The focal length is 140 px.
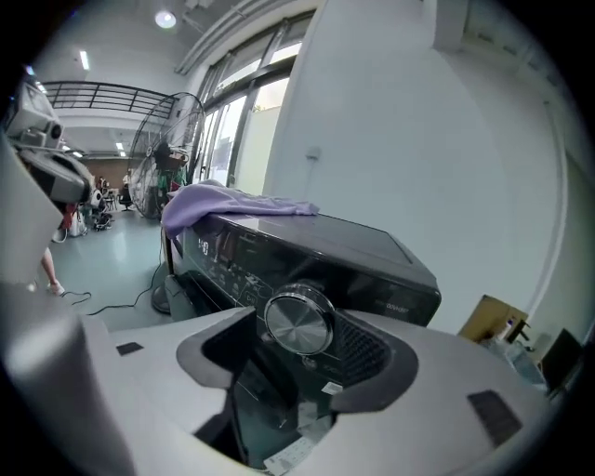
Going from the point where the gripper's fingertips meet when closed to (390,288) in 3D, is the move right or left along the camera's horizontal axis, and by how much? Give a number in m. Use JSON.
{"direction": "right", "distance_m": 0.078}

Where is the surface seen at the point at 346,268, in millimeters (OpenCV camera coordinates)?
(39, 22, 102)

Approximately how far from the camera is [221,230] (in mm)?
163

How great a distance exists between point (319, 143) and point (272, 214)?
797 mm

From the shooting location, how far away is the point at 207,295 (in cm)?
20.7

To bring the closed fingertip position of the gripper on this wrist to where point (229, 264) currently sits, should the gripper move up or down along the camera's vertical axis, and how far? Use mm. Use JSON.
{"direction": "up", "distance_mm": 22}

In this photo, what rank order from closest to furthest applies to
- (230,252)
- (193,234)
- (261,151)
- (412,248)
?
1. (230,252)
2. (193,234)
3. (412,248)
4. (261,151)

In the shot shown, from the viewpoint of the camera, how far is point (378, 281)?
0.093 m

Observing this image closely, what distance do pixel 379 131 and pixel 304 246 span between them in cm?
92.8

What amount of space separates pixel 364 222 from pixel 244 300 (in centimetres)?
76.5

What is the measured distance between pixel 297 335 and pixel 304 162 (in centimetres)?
97.7

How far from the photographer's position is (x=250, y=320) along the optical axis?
87mm

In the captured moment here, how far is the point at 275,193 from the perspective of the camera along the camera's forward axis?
3.340ft

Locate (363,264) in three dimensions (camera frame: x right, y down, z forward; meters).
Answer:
(0.054, 0.020, 0.103)

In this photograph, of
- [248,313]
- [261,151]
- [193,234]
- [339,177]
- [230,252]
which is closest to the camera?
[248,313]

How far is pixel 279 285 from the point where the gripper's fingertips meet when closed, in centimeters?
2.5

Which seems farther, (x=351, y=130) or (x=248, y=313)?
(x=351, y=130)

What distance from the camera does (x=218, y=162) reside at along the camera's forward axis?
187.6 centimetres

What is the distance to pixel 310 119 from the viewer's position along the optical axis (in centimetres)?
80.2

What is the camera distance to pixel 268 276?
0.134 m

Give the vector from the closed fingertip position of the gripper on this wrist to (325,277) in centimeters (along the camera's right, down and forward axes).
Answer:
(3.1, -2.2, 0.3)

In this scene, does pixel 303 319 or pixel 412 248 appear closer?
pixel 303 319

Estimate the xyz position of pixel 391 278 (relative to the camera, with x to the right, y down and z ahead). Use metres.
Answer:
(0.071, 0.029, 0.090)

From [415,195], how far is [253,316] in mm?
873

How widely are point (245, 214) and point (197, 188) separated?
0.302 feet

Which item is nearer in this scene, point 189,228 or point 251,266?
point 251,266

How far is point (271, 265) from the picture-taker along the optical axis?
130 millimetres
